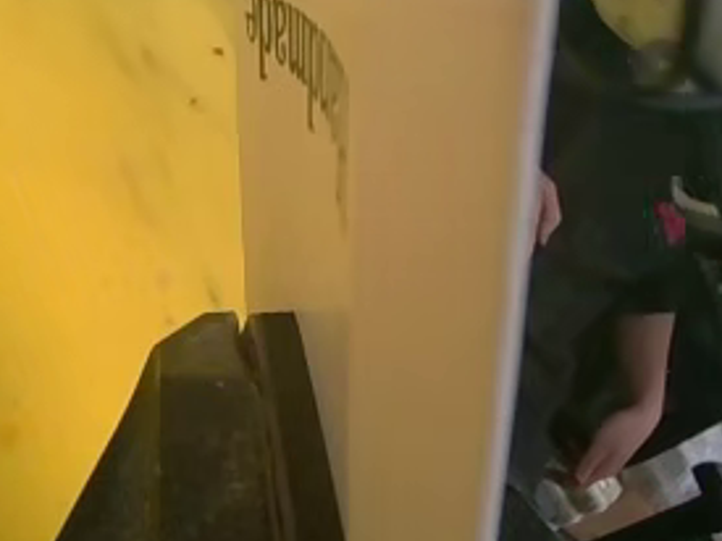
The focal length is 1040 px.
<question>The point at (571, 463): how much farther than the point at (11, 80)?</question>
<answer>1042 millimetres</answer>
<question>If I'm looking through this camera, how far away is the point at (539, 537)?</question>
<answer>69 millimetres</answer>
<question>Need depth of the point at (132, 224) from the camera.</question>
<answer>212 millimetres</answer>
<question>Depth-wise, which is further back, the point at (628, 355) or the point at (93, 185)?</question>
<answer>The point at (628, 355)</answer>
